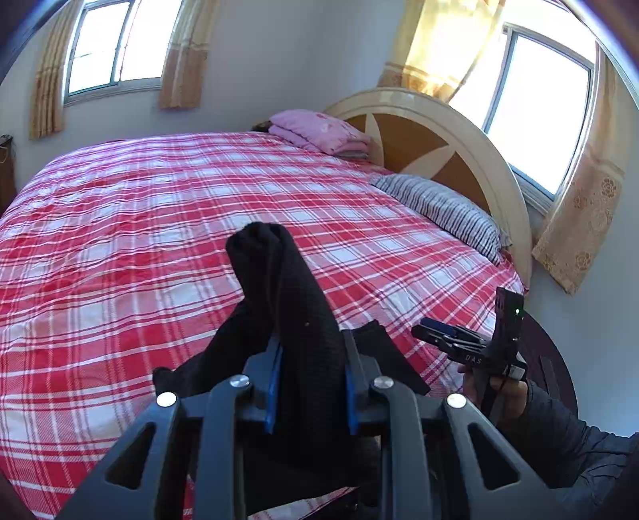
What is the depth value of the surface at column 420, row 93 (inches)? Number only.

38.9

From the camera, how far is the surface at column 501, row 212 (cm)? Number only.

85.4

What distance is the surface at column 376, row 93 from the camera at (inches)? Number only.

47.8

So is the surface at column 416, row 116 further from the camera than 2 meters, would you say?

no

